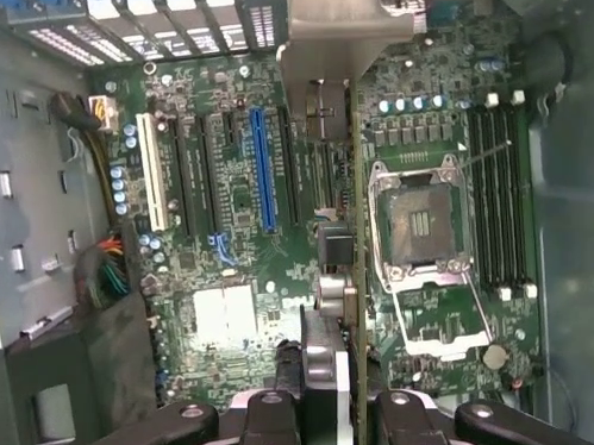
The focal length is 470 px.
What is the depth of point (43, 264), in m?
0.262
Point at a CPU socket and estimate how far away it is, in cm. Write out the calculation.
Position in the image: (417, 207)
Endpoints: (414, 171), (424, 283)
Apparent span = sqrt((424 - 414)^2 + (283 - 171)^2) = 112 px
Real span: about 8.7 cm
Depth = focal length * real span / apparent span = 470 * 8.7 / 112 = 36.5 cm
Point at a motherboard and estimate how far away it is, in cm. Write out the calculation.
Position in the image: (224, 183)
Endpoints: (135, 226), (530, 191)
Apparent span = sqrt((530 - 135)^2 + (226 - 191)^2) = 397 px
Real span: about 30.5 cm
Depth = focal length * real span / apparent span = 470 * 30.5 / 397 = 36.1 cm
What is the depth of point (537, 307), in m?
0.374
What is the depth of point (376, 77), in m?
0.354
